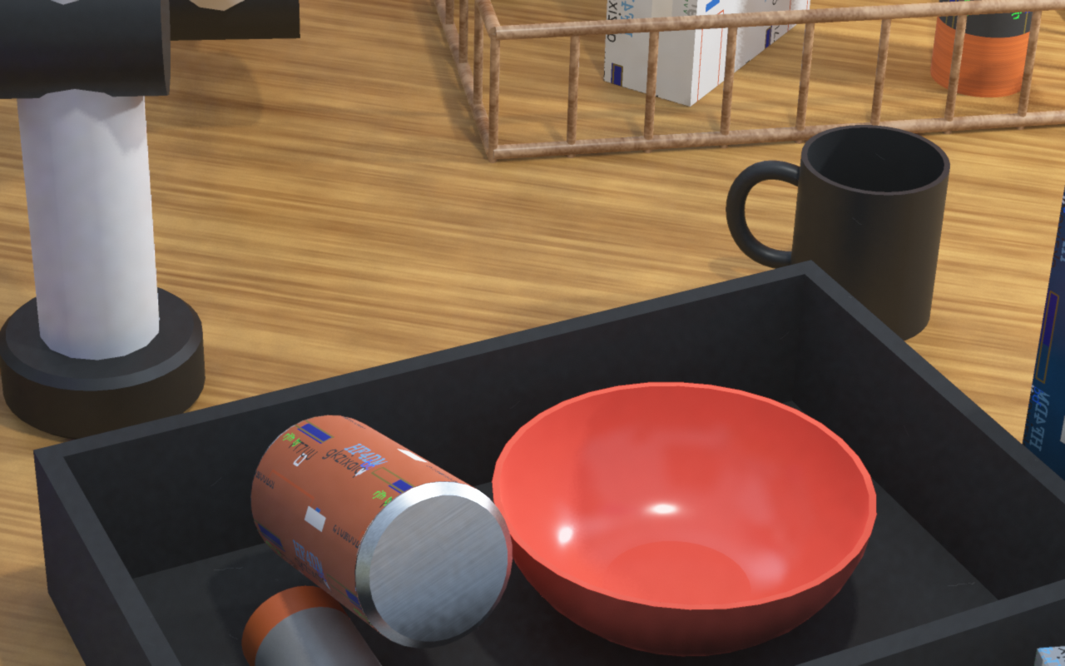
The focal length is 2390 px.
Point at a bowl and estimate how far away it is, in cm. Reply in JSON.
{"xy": [683, 514], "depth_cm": 107.2}
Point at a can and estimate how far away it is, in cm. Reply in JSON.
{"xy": [382, 530], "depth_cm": 89.8}
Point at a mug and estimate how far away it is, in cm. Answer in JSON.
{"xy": [858, 223], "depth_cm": 117.9}
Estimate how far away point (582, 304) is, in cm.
124.3
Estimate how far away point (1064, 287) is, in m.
1.02
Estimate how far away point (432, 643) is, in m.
0.92
